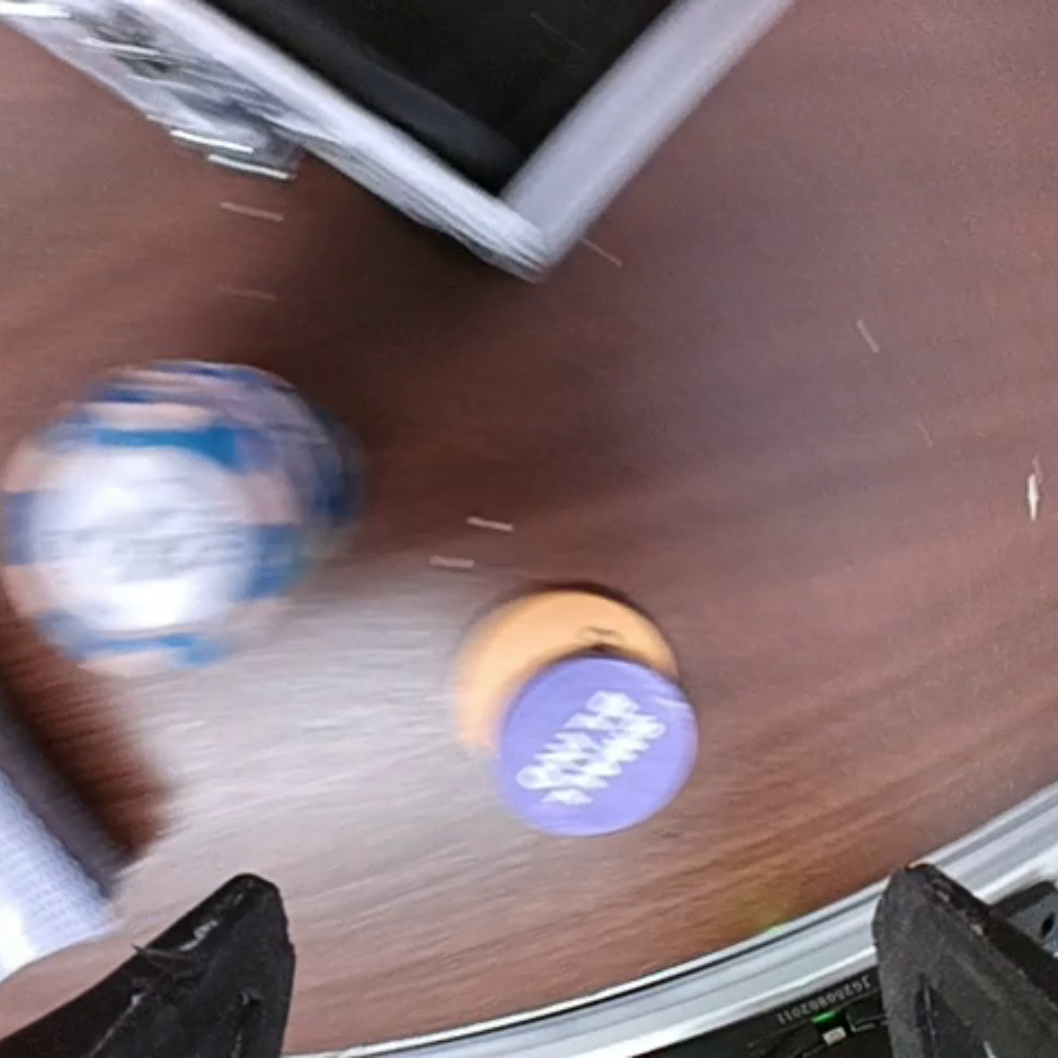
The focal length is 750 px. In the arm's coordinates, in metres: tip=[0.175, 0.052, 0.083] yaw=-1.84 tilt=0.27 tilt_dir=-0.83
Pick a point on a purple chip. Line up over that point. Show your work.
Purple chip: pixel (598, 732)
Where the gripper would land: (535, 721)
Gap right in the picture: about 0.014 m
Gap up in the picture: about -0.005 m
Picture right, in the arm's axes = (cos(yaw), sin(yaw)) = (cos(-1.84), sin(-1.84)) = (-0.266, -0.964)
Picture up, in the arm's axes = (-sin(yaw), cos(yaw)) = (0.964, -0.266)
Move = gap right * picture right + gap up * picture up = 0.014 * (-0.266, -0.964) + (-0.005) * (0.964, -0.266) = (-0.009, -0.012) m
Target = tip + move = (0.175, 0.052) + (-0.009, -0.012) = (0.166, 0.040) m
Length of the move = sqrt((-0.009)^2 + (-0.012)^2) = 0.015 m
Lined up already (within 0.02 m)? 0.015 < 0.02, so yes
